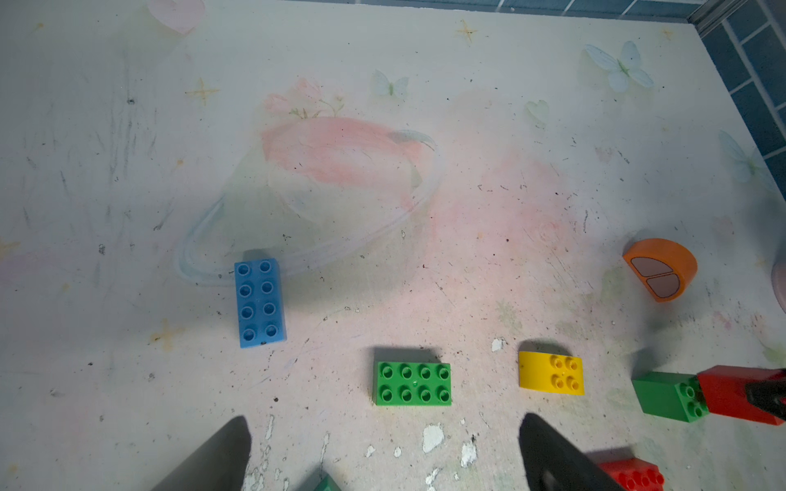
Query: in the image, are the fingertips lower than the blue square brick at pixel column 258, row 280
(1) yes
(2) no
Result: (1) yes
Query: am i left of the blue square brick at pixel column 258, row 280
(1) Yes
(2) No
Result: (2) No
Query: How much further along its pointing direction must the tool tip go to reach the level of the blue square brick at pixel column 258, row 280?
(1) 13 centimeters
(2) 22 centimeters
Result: (1) 13 centimeters
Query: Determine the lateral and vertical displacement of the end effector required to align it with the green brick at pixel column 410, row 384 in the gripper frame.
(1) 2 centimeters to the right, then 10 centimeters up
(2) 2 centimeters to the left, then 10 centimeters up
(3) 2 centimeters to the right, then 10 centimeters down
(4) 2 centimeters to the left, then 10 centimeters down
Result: (3) 2 centimeters to the right, then 10 centimeters down
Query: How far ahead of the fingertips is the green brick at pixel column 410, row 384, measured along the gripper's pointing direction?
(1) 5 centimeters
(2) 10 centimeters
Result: (2) 10 centimeters
